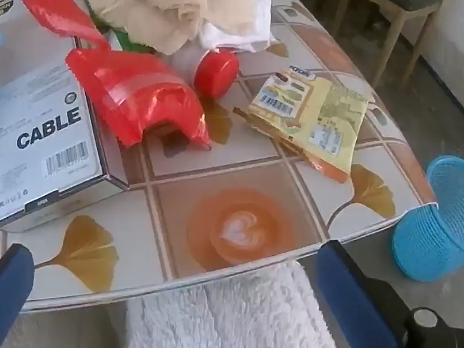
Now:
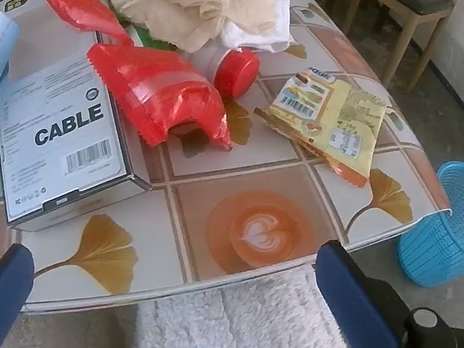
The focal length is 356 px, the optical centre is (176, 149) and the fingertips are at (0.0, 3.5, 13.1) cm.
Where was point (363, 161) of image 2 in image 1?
[344, 157]
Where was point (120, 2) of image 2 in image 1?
[99, 7]
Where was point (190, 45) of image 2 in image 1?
[169, 47]
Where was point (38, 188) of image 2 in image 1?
[20, 190]
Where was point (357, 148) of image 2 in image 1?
[338, 145]
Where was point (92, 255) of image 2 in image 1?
[75, 255]
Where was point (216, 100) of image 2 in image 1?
[193, 101]
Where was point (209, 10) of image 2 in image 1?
[187, 12]
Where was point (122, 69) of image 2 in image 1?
[99, 73]
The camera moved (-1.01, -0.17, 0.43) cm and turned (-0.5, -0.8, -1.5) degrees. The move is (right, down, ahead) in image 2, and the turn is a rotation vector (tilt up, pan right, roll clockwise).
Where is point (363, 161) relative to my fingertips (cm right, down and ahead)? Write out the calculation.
Same point in image 1: (344, 157)
Lens distortion: too large to triangulate
Estimated depth ≈ 23.1 cm
Right of the camera ≈ 13.5 cm
Down from the camera ≈ 0.8 cm
Offset = (right, down, depth) - fingertips = (13.5, 0.8, 23.1) - (0.0, 3.5, 13.1) = (13.5, -2.7, 10.0) cm
Between the fingers? no
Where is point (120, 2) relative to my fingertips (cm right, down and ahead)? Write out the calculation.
Same point in image 1: (99, 7)
Lens distortion: too large to triangulate
Estimated depth ≈ 25.5 cm
Right of the camera ≈ -4.4 cm
Down from the camera ≈ -11.4 cm
Offset = (right, down, depth) - fingertips = (-4.4, -11.4, 25.5) - (0.0, 3.5, 13.1) = (-4.4, -14.9, 12.4) cm
Between the fingers? no
